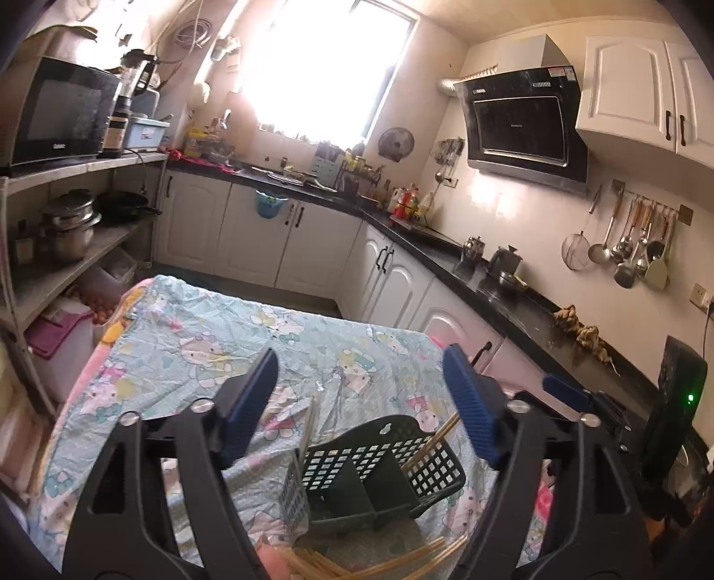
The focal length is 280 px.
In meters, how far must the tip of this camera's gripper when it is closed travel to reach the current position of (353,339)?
0.49

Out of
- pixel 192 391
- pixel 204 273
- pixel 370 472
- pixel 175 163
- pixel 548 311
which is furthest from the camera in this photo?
pixel 204 273

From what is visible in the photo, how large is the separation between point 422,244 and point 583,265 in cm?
73.5

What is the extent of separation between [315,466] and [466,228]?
163.7 centimetres

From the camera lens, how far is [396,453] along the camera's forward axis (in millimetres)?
262

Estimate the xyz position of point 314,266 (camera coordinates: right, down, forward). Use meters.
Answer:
(-0.261, -0.112, 1.700)

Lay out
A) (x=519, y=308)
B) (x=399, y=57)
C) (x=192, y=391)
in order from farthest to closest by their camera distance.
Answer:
1. (x=399, y=57)
2. (x=519, y=308)
3. (x=192, y=391)

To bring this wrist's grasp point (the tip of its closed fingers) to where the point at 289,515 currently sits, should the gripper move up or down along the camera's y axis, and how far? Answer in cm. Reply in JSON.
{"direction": "down", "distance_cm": 19.5}

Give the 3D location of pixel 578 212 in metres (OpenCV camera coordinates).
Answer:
(0.982, -0.318, 0.892)

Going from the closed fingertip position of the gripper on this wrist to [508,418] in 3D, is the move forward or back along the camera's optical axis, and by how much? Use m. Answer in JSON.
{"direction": "back", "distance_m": 0.058}

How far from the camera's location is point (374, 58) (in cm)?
171.0

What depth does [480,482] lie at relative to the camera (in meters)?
0.33

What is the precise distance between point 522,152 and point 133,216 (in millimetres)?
1998

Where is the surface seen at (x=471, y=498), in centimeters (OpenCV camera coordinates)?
(17.3, 32.2, 29.3)

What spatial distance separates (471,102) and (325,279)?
57.10 inches

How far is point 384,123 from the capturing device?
1904 mm

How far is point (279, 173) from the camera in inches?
69.52

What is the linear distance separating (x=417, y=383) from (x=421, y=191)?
1885mm

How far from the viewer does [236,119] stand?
1.56 meters

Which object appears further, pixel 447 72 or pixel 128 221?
pixel 447 72

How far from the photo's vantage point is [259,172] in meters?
1.61

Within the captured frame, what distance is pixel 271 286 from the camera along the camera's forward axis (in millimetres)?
1687

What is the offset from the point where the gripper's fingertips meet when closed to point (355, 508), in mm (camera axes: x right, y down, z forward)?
(0, 181, 70)

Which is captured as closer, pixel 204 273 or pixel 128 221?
pixel 128 221

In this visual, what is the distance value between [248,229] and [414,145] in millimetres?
1478

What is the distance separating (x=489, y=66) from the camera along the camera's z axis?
1.48 m

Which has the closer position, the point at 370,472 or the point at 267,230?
the point at 370,472
